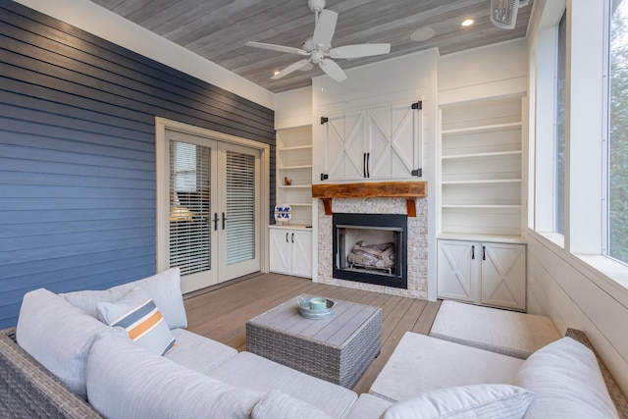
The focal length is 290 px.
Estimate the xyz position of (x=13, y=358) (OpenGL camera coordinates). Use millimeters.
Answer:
(-1209, -600, -1185)

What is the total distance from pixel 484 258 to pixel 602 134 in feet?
7.70

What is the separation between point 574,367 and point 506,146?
12.0 ft

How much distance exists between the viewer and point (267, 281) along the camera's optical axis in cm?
488

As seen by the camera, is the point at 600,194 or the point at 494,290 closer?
the point at 600,194

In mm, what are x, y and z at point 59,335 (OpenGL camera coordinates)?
(-993, -490, -1149)

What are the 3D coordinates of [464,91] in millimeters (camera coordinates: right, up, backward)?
(1990, 1555, -3893)

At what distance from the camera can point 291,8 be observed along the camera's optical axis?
3.09m

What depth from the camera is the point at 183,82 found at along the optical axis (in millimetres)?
3920

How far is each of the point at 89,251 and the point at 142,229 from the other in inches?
22.8

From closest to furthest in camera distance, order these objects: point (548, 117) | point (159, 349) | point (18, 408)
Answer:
point (18, 408), point (159, 349), point (548, 117)

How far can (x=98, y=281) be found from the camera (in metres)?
3.09

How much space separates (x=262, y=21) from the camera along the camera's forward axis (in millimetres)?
3324

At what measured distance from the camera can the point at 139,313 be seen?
1.56 metres

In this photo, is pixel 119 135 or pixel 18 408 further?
pixel 119 135

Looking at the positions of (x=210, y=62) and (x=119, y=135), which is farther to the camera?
(x=210, y=62)

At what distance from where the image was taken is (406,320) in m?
3.28

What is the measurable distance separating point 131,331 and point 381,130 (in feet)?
12.2

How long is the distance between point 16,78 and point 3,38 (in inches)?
12.2

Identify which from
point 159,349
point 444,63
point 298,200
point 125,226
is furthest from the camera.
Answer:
point 298,200

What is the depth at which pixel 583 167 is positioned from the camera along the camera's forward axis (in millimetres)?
1674

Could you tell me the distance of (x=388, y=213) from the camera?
4.16 m

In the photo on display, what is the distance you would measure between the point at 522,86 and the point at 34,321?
4842 mm
